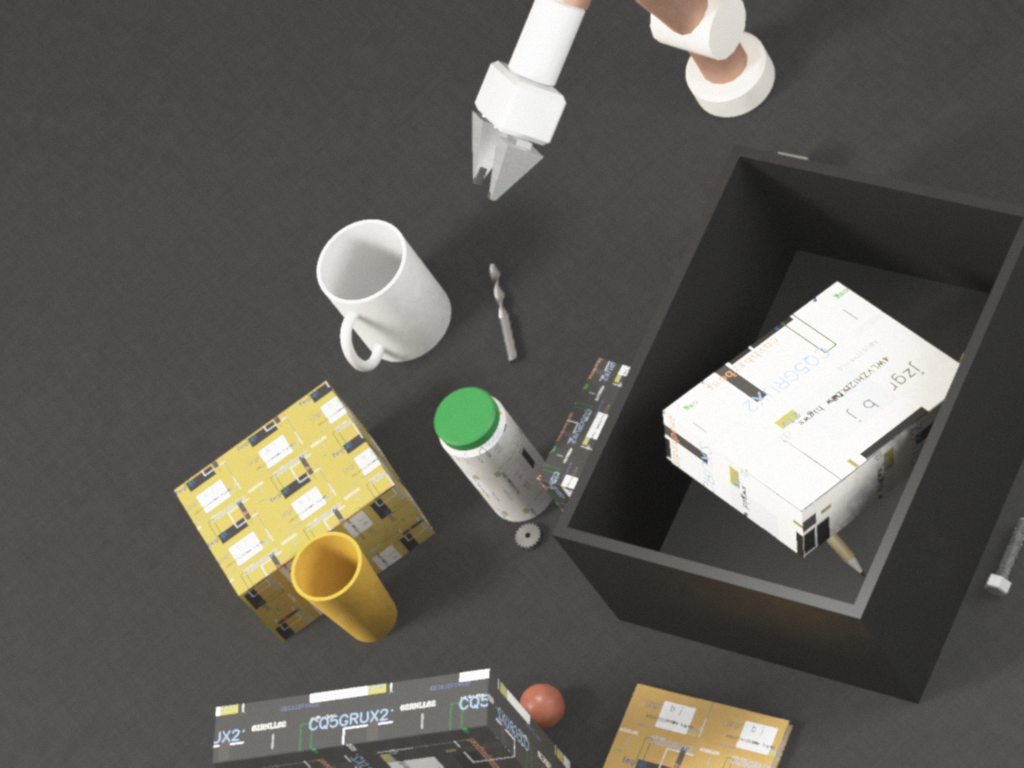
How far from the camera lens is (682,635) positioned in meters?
3.759

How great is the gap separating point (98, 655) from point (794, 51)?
2.839 ft

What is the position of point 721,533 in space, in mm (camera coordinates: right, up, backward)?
(186, -133, -3799)

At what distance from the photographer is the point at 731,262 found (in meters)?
3.812

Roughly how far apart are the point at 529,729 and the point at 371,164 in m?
0.723

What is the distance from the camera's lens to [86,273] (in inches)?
165.96

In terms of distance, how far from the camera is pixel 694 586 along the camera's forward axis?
11.882ft

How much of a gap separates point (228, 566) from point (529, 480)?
28.3 cm

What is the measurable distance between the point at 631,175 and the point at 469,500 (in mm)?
357

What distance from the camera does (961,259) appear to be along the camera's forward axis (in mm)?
3777

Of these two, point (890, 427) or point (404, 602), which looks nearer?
point (890, 427)

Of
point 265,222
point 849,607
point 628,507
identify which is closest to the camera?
point 849,607

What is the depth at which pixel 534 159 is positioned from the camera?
145.41 inches

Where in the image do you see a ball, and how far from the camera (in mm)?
(543, 704), 3741 mm

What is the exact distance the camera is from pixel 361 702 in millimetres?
3618

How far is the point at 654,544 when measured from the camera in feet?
12.476

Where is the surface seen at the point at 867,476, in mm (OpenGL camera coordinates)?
(301, -78, -3616)

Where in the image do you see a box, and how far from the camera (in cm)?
[300,502], 386.2 cm
